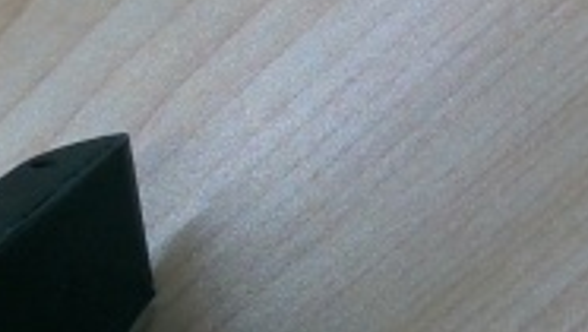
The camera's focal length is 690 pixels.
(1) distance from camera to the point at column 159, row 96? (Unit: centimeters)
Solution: 11.4 cm
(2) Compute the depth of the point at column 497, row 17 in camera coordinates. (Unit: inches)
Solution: 4.3 in
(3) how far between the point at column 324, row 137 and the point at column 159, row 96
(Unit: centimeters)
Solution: 2.7 cm
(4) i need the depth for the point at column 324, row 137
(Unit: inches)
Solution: 4.2 in
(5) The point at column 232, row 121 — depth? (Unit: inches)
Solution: 4.3 in
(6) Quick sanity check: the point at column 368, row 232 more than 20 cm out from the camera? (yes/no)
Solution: no
